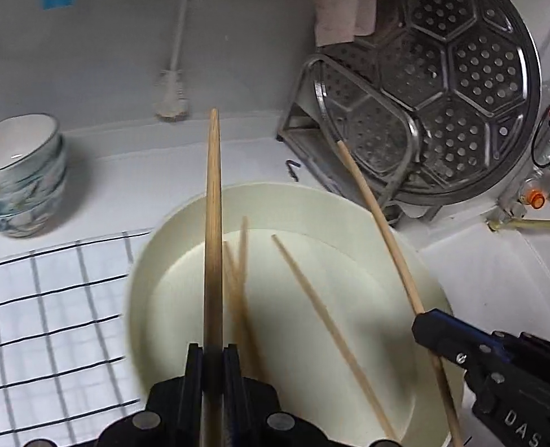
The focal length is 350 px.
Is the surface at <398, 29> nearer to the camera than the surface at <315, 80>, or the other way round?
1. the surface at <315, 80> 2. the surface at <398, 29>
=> 2
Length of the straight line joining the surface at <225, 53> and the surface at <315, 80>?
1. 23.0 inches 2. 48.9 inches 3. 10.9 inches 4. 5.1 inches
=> 4
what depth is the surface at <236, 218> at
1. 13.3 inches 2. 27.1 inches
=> 1
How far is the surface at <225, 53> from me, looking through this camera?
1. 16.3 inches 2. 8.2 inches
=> 1
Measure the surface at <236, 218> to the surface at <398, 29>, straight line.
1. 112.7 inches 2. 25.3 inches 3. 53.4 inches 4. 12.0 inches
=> 4
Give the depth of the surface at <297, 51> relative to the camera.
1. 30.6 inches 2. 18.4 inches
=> 2
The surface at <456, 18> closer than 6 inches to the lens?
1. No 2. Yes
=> 1
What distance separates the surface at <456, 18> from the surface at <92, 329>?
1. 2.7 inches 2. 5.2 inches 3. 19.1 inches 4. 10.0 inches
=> 3
